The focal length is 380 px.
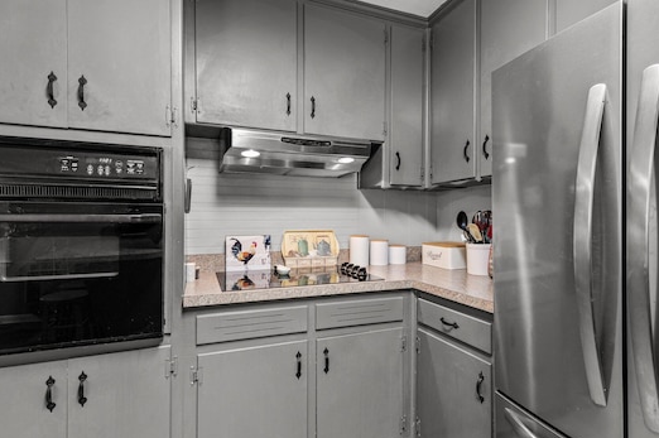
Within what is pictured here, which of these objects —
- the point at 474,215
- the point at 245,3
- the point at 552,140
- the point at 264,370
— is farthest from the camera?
the point at 474,215

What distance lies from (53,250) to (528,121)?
1.74 metres

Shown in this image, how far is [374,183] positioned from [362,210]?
278mm

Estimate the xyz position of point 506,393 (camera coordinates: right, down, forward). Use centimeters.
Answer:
(63, 61, 131)

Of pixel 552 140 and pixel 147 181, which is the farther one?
pixel 147 181

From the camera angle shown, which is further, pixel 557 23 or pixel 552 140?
pixel 557 23

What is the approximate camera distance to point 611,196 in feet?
3.04

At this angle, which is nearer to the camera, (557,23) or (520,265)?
(520,265)

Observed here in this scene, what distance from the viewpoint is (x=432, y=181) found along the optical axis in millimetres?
2538

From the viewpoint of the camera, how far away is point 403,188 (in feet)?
8.66

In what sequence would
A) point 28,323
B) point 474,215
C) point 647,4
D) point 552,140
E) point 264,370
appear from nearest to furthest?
point 647,4
point 552,140
point 28,323
point 264,370
point 474,215

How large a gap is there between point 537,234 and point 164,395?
1.57m

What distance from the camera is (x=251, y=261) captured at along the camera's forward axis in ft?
7.78

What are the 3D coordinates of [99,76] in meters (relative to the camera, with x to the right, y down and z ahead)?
(-0.90, -0.56, 1.55)

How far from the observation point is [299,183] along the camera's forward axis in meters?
2.61

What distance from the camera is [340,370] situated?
193 cm

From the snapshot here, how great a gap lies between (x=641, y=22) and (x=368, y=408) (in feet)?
6.20

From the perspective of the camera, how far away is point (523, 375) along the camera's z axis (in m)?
1.22

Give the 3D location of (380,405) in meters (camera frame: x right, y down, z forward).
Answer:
(0.27, 0.99, 2.00)

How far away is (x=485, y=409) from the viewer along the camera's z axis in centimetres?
153

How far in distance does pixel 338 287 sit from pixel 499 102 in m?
1.10

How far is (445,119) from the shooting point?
240 cm

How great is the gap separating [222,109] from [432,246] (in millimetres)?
1571
